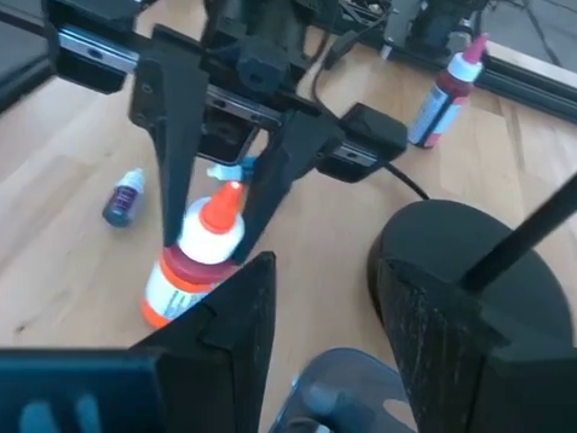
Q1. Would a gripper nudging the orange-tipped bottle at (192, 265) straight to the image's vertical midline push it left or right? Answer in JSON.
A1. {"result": "right"}

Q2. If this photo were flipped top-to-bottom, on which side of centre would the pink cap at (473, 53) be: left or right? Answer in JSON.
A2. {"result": "right"}

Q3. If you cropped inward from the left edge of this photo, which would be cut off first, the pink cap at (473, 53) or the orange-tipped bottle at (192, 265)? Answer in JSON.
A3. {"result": "the orange-tipped bottle"}

